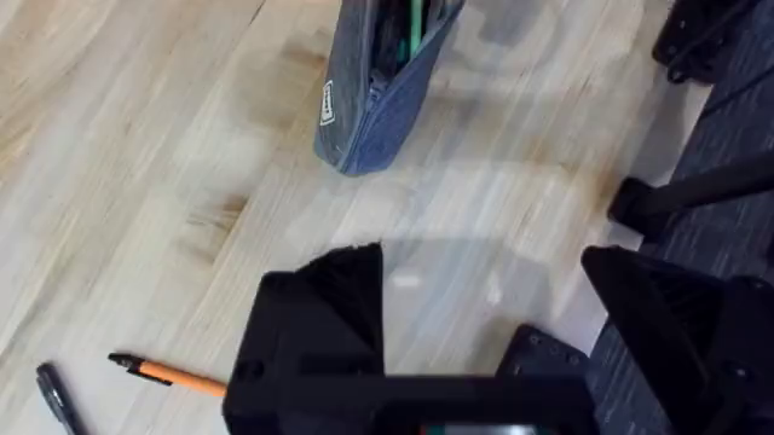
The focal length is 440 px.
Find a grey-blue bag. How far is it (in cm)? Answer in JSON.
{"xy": [371, 103], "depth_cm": 35.0}
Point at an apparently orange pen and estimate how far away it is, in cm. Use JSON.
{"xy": [146, 369], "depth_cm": 41.1}
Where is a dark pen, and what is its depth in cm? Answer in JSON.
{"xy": [52, 388], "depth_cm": 40.8}
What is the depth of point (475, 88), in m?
0.444
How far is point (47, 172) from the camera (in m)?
0.439
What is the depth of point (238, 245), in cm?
42.8
